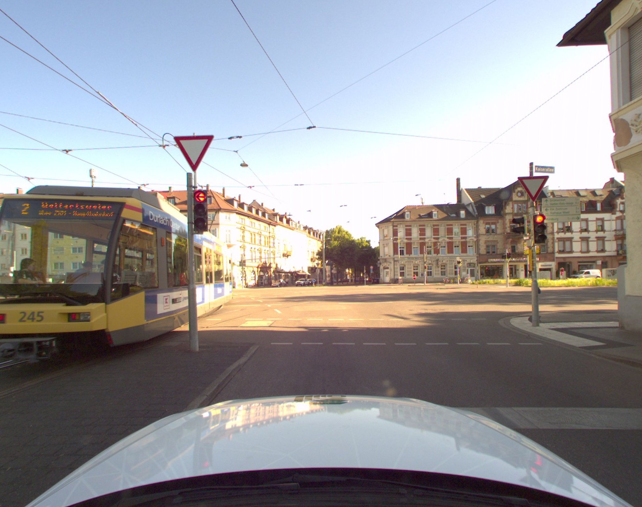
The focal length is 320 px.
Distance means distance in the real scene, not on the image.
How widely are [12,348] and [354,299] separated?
51.1 feet

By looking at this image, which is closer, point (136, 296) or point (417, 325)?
point (136, 296)

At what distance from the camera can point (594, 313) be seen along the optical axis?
35.6 feet

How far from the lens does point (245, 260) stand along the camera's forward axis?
58.5m

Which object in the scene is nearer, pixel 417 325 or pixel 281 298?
pixel 417 325

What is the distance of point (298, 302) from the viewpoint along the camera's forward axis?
1730 cm

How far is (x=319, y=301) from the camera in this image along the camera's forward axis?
17344mm

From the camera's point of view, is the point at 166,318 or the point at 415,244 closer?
the point at 166,318

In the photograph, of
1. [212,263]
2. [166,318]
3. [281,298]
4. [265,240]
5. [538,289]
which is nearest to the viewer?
[166,318]

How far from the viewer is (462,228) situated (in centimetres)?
5818

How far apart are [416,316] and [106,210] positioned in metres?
9.61

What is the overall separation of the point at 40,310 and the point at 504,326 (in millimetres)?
10483

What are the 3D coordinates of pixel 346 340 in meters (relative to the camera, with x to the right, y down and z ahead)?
(0.58, 2.03, 7.35)

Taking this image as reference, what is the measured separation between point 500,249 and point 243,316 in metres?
58.4

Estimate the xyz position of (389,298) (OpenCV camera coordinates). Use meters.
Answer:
(4.09, 2.70, 19.05)

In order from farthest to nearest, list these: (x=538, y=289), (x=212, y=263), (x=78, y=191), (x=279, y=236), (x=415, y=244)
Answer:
(x=279, y=236) > (x=415, y=244) > (x=538, y=289) > (x=212, y=263) > (x=78, y=191)

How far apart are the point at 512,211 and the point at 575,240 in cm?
1251

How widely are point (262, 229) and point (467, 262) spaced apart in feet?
139

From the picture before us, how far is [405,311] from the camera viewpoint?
1256 cm

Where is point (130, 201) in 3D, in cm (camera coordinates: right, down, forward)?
(-347, -92, 578)

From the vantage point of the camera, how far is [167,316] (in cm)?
690

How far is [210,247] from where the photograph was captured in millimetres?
11641

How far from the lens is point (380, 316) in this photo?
11357 millimetres
